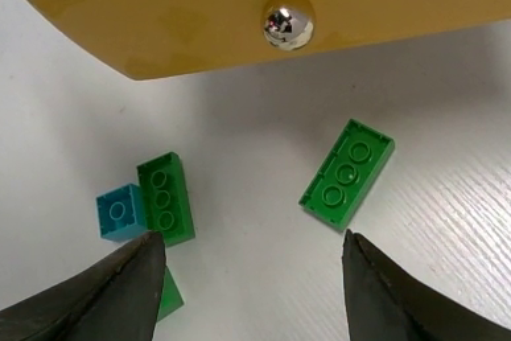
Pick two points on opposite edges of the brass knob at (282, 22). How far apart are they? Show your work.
Physical size ~ 2.1 cm
Edges: (263, 22), (314, 22)
Size in pixels = 314 - 263 = 51 px
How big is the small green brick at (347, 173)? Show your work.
Physical size ~ 6.5 cm
Edges: (319, 218), (374, 131)
Size in pixels = sqrt((374 - 319)**2 + (218 - 131)**2) = 103 px
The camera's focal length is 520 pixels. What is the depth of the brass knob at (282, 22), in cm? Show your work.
Depth = focal length * physical size / size in pixels = 520 * 2.1 / 51 = 21.4 cm
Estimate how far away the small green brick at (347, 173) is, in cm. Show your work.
Depth = focal length * physical size / size in pixels = 520 * 6.5 / 103 = 32.8 cm
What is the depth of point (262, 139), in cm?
36.1
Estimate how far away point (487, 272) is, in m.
0.29
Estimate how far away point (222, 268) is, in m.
0.35
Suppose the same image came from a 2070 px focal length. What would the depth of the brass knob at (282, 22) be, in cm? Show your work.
Depth = focal length * physical size / size in pixels = 2070 * 2.1 / 51 = 85.2 cm
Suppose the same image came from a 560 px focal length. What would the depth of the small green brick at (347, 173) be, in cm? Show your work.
Depth = focal length * physical size / size in pixels = 560 * 6.5 / 103 = 35.3 cm
